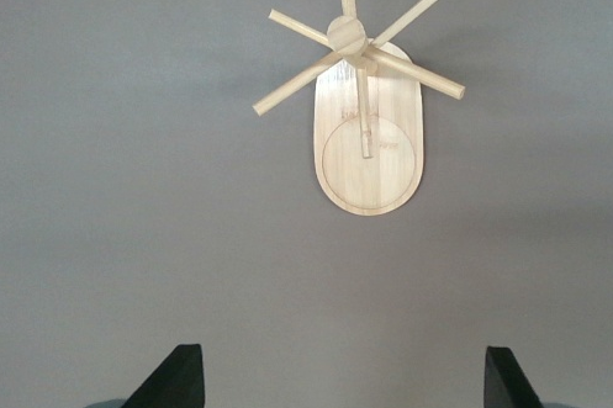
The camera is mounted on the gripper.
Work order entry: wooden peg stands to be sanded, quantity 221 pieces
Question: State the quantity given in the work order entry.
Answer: The work order gives a quantity of 221 pieces.

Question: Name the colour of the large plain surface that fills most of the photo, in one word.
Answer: Grey

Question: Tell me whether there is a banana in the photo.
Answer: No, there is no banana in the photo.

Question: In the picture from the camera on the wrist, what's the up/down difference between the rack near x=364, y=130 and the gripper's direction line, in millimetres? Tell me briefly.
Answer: Moving 97 mm up aligns it.

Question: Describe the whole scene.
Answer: A pale wooden stand with several rods sticking out from a central post sits near the top of a plain grey surface. Its base is a flat board with rounded ends and a circular outline on it. Two dark gripper fingers show at the bottom edge, and the rest of the surface is empty.

